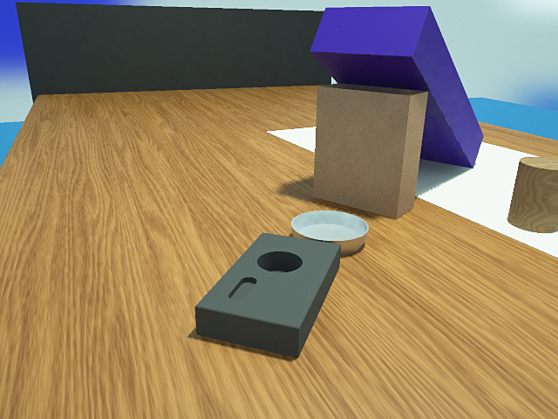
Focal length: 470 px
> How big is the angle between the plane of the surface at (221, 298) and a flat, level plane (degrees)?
0
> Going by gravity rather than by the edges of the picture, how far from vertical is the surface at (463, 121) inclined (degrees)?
0
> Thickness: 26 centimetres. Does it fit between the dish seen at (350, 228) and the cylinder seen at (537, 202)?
no
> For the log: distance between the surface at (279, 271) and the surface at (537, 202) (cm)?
20
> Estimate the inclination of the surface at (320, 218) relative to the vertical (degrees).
15
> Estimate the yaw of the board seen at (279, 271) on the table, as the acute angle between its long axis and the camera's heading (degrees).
18
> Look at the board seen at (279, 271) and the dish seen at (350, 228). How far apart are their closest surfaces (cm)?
1
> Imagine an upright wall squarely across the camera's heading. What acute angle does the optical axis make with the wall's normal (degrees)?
21
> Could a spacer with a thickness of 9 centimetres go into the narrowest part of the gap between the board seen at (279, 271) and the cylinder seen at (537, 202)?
yes
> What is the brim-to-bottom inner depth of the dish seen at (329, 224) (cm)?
1
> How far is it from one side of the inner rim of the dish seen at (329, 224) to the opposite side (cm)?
5
